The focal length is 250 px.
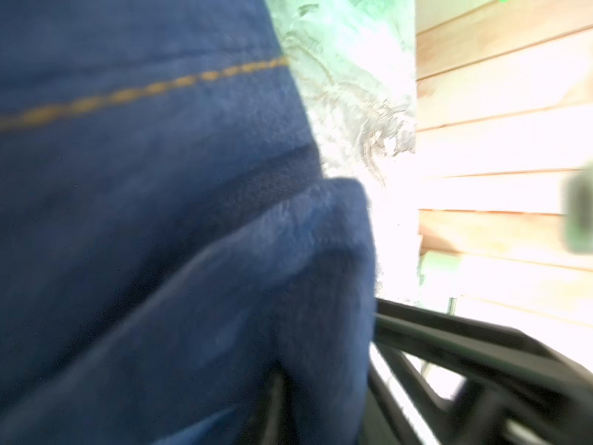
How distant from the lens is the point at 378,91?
0.820ft

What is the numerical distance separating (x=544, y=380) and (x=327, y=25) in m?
0.23

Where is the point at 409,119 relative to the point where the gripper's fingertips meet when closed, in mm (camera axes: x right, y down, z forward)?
(133, -170, 206)

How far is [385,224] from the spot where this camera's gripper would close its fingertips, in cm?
22.0

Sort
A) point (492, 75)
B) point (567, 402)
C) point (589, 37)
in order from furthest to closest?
point (492, 75) → point (589, 37) → point (567, 402)

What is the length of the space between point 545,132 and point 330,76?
0.932 feet

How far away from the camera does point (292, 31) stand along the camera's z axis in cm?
17.5

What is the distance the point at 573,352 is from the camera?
313 millimetres

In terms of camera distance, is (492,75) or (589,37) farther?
(492,75)

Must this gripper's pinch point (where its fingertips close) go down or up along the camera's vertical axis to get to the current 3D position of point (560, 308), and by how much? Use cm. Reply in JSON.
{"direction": "down", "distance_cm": 5.6}

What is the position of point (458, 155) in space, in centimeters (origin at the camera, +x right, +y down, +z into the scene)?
(24.1, -9.2, 35.7)

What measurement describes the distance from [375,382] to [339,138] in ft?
0.60

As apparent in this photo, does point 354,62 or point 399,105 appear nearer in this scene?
point 354,62

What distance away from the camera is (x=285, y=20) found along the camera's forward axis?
0.17 m

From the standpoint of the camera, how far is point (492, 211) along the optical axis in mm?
343

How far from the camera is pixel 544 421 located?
0.214ft

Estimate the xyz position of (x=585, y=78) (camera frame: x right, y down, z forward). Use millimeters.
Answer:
(311, -145, 252)

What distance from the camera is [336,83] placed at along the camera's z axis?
0.21 meters

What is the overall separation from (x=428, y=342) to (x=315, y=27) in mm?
206

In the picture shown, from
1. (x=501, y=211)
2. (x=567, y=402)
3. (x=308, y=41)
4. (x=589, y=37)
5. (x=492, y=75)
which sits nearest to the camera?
(x=567, y=402)

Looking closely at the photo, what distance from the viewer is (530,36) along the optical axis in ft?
0.90

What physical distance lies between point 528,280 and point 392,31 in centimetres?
35.6

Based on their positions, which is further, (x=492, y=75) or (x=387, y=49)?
(x=492, y=75)

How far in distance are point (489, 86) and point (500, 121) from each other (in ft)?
0.14

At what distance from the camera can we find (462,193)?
0.36m

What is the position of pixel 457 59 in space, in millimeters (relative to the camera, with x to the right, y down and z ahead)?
(219, -206, 328)

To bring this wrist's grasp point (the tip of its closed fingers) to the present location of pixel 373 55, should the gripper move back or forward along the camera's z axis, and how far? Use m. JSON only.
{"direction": "forward", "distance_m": 0.146}
